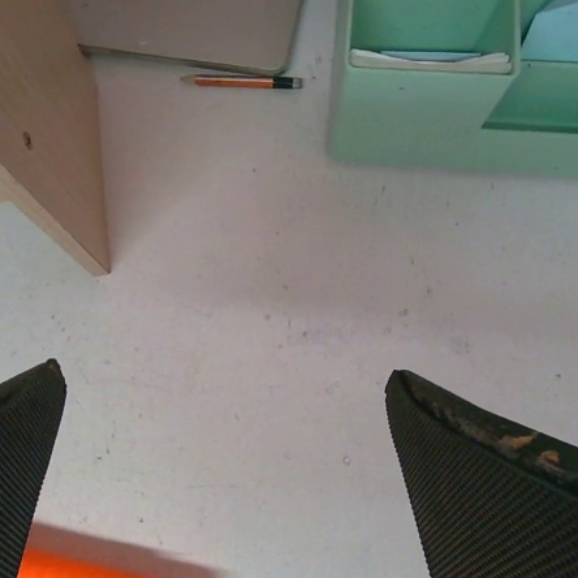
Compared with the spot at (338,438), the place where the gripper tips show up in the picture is higher.
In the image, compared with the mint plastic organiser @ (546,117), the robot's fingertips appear lower.
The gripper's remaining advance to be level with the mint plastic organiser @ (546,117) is 21.2 centimetres.
